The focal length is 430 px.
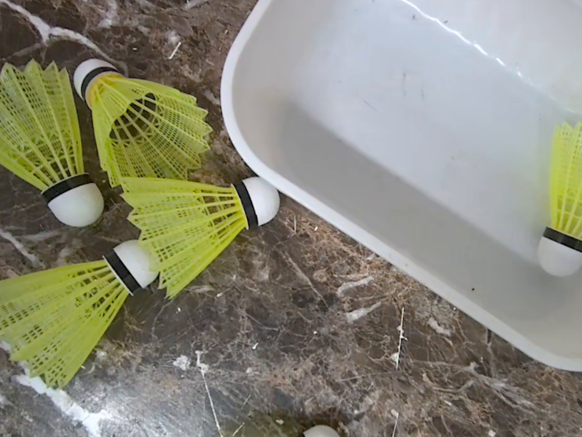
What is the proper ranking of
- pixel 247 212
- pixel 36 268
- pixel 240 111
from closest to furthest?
pixel 240 111 < pixel 247 212 < pixel 36 268

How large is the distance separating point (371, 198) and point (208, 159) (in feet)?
0.346

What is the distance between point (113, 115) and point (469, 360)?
0.237m

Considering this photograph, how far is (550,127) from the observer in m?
0.257

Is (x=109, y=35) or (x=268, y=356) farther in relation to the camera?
(x=109, y=35)

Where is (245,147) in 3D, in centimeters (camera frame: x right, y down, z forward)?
(-2.0, -3.1, 21.7)

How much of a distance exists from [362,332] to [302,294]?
43mm

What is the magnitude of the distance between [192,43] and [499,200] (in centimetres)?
21.9

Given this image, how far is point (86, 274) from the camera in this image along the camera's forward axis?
0.841 feet

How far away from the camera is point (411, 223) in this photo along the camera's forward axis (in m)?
0.261

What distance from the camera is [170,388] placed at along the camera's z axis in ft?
0.887

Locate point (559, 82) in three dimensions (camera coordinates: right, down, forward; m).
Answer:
(0.167, -0.079, 0.247)

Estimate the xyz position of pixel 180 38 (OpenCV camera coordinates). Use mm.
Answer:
(-67, -107, 305)

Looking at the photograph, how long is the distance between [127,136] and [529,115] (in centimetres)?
25.6

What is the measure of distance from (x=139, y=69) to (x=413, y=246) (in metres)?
0.205

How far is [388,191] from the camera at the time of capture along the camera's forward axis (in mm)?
266

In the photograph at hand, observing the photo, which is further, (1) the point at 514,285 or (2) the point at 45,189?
(2) the point at 45,189

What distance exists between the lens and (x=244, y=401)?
0.263m

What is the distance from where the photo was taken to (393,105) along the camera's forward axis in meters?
0.275

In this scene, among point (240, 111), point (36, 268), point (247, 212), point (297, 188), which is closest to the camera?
point (297, 188)

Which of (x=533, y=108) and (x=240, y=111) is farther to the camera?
(x=533, y=108)

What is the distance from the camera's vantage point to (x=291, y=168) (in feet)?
0.906

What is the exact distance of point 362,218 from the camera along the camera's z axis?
265 millimetres
